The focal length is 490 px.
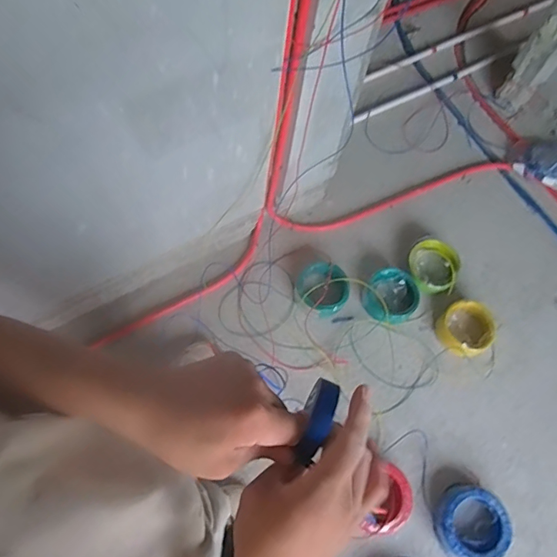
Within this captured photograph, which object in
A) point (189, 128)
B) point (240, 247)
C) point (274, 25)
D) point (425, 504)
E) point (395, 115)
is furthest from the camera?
point (395, 115)

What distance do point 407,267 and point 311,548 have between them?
4.581 feet

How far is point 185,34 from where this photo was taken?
0.825 m

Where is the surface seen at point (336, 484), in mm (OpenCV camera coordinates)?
(41, 145, 342)

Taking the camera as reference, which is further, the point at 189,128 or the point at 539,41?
the point at 539,41

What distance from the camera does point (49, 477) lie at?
296 mm

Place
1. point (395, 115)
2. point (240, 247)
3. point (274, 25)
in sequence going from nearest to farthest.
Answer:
1. point (274, 25)
2. point (240, 247)
3. point (395, 115)

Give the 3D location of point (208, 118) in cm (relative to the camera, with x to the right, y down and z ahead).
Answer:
(-15.1, -34.6, 105.0)

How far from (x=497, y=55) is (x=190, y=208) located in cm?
157.3

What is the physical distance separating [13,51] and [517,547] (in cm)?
171.3

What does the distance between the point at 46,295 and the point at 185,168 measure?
53.4 cm

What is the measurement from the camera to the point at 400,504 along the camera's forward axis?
4.458 ft

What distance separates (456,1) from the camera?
215.0 cm

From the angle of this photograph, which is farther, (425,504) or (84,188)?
(425,504)

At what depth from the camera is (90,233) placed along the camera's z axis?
3.934 feet

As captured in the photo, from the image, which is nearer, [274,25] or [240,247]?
[274,25]

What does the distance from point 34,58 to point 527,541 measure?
1.707m

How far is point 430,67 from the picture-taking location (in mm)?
2030

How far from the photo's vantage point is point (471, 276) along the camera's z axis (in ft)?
5.635

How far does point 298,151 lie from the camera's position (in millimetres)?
1325

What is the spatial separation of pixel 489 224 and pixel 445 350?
1.760 ft

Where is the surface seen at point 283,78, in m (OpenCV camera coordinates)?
(0.011, -0.455, 1.101)

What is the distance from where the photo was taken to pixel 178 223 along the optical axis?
137.5 cm
